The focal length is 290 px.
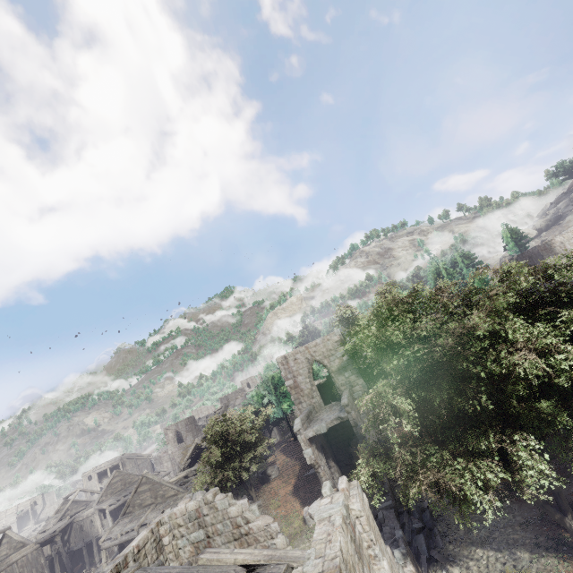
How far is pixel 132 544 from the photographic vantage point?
12.0 metres

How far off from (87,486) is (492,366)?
7845 cm

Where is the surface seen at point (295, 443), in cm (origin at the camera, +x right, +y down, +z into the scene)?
(98, 1817, 3312)

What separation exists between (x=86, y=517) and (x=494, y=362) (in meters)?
55.2

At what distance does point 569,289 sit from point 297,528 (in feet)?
67.7

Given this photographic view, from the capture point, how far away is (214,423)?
24.4 meters

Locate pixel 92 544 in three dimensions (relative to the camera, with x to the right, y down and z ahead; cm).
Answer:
(-2620, 3491, 3872)

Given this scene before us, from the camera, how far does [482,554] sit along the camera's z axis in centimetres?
1173

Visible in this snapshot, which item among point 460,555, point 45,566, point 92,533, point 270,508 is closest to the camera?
point 460,555

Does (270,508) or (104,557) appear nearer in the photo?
(270,508)

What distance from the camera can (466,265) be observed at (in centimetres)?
5616

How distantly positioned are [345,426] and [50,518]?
54110 millimetres

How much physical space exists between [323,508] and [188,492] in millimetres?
26866

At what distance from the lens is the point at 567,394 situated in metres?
8.38

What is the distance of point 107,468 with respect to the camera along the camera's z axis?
60.4 metres

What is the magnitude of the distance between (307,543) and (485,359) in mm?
16924

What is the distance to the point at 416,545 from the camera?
1326 centimetres

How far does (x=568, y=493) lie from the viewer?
11.9 m

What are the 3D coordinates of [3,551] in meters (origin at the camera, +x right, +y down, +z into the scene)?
(-33.72, 31.48, 34.09)

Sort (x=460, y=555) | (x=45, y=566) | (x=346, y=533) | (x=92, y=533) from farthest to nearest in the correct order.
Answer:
(x=92, y=533), (x=45, y=566), (x=460, y=555), (x=346, y=533)

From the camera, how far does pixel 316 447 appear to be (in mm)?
18891

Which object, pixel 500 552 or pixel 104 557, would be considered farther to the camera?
pixel 104 557

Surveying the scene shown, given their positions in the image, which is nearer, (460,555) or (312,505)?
(312,505)
